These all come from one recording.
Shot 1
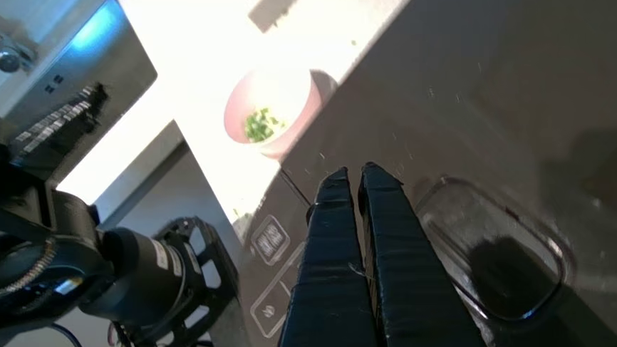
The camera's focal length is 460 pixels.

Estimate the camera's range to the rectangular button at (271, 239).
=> 0.225m.
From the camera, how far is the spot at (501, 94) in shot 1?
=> 0.172m.
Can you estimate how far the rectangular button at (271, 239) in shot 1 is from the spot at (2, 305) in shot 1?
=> 0.287m.
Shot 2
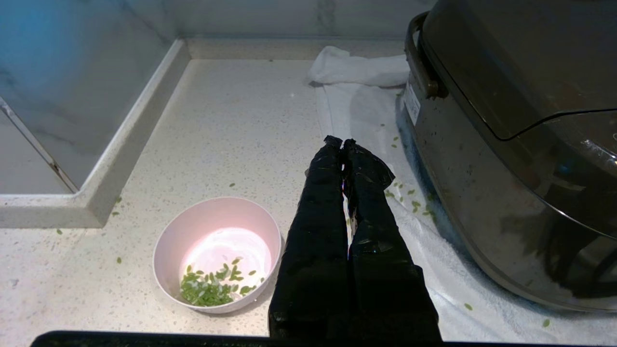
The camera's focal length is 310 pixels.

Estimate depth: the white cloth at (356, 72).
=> 0.563m.
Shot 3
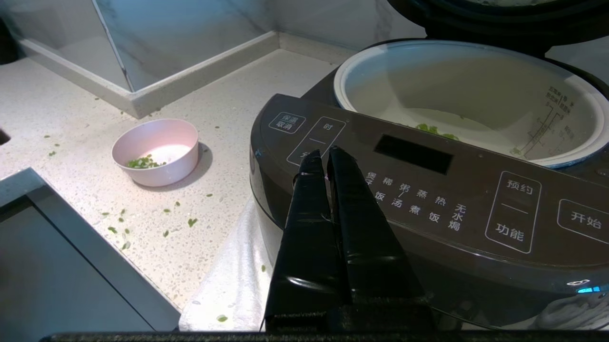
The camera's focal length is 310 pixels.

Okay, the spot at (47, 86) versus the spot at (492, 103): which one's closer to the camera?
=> The spot at (492, 103).
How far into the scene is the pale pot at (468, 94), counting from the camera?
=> 0.390m.
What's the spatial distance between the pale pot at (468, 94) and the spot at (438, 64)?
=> 0.056m.
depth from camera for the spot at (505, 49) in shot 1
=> 0.178m.
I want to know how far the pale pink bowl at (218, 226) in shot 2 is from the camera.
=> 0.347m.
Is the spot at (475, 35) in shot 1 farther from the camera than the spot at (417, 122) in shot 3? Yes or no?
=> No.
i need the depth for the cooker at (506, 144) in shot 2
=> 0.223m.
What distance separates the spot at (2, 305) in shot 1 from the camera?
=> 0.377m.
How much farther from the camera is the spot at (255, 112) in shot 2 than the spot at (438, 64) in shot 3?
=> 0.130m.
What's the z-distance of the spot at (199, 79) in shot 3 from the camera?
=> 0.634m.
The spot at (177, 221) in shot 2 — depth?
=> 0.315m.
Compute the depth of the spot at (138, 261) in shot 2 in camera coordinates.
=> 0.330m.
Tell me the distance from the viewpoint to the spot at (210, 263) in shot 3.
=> 0.349m.
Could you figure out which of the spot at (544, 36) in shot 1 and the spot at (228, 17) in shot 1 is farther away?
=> The spot at (228, 17) in shot 1.
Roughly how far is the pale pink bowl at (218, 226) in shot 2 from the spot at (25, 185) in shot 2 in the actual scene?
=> 0.203m.
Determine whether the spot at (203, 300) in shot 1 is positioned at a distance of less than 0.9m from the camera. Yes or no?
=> Yes.
